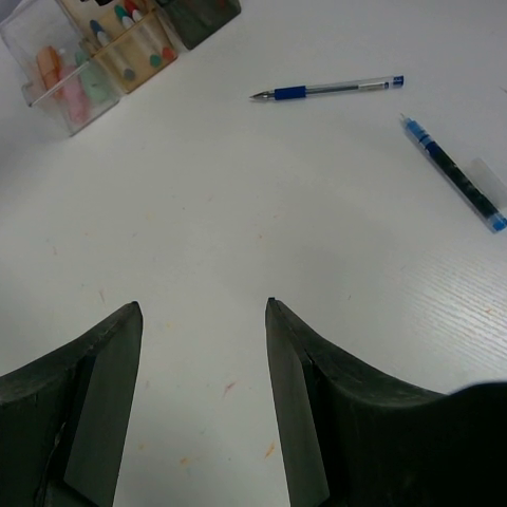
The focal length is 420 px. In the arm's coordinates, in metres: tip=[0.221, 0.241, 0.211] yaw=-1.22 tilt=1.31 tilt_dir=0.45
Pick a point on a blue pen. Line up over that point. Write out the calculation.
Blue pen: pixel (392, 81)
Where the gripper would land: (297, 377)
Offset right in the image ≈ 0.106 m
Offset up in the image ≈ 0.240 m
Image right, in the arm's axes = (cos(yaw), sin(yaw)) = (cos(-1.22), sin(-1.22)) = (0.344, -0.939)
Image up, in the arm's axes = (-sin(yaw), cos(yaw)) = (0.939, 0.344)
Move = offset right × image right + offset up × image up = 0.106 × (0.344, -0.939) + 0.240 × (0.939, 0.344) = (0.262, -0.017) m
Goal = tip + move = (0.221, 0.241) + (0.262, -0.017) = (0.483, 0.224) m
Distance to move = √(0.262² + (-0.017)²) = 0.263 m
Lined up already (within 0.02 m)? 0.263 ≥ 0.02, so no
